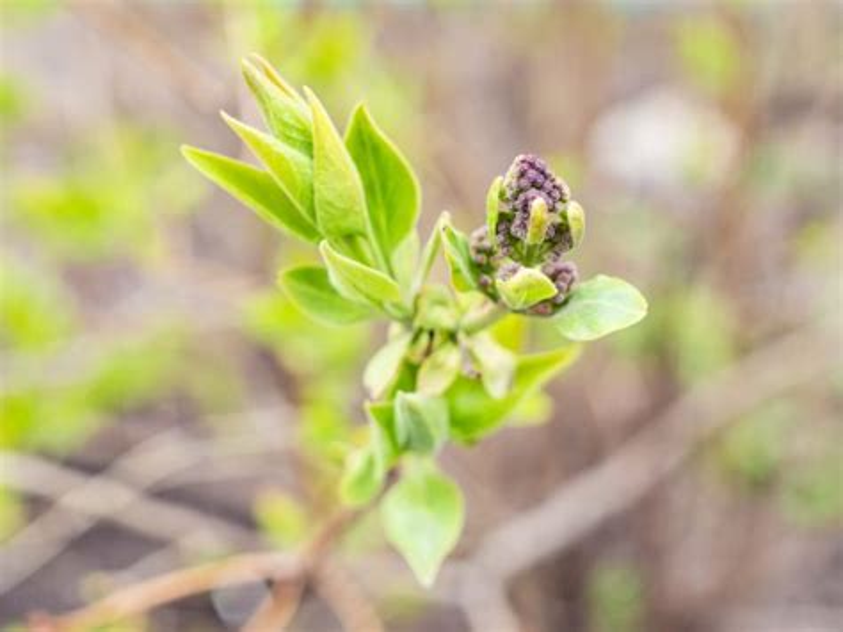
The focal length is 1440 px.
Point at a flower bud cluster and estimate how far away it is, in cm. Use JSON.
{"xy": [529, 232], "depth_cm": 22.8}
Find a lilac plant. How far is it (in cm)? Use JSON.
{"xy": [401, 292], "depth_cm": 25.6}
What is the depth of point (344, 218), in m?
0.25
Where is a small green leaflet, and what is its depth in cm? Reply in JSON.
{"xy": [383, 180], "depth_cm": 26.7}
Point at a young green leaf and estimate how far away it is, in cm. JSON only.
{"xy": [335, 178], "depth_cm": 24.5}
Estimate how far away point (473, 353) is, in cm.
26.3
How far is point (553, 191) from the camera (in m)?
0.23
